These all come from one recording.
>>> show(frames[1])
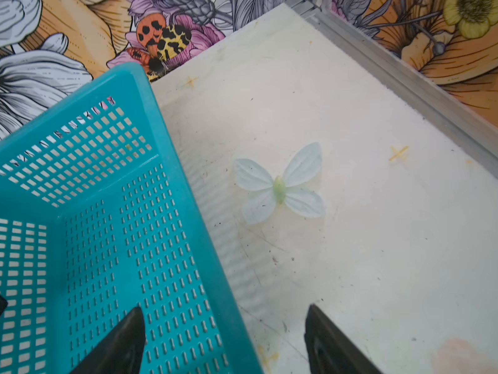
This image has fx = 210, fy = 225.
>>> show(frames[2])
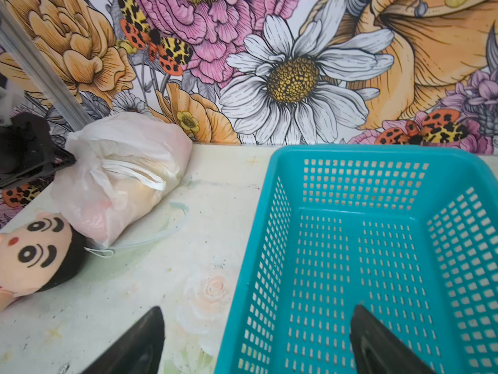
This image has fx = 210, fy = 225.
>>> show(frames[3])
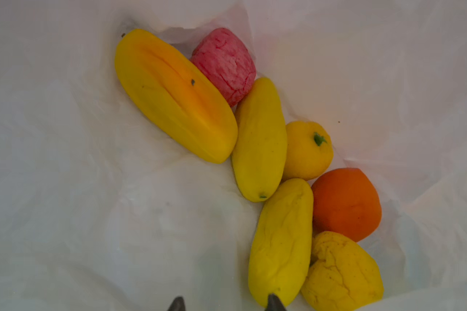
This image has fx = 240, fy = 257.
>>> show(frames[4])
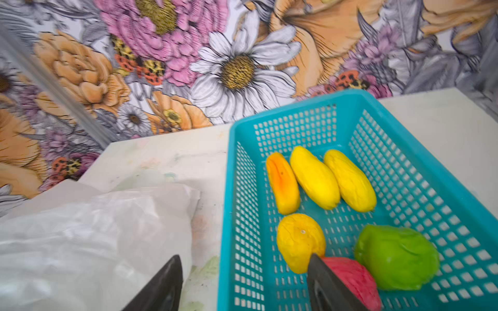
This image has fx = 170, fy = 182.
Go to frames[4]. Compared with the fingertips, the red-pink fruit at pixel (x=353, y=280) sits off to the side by 128 millimeters right.
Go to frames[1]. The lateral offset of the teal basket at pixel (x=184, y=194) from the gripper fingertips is 30 millimeters left.
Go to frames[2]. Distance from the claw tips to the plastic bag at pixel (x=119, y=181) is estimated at 367 millimeters.
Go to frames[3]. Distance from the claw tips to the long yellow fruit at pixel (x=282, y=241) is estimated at 110 millimeters.
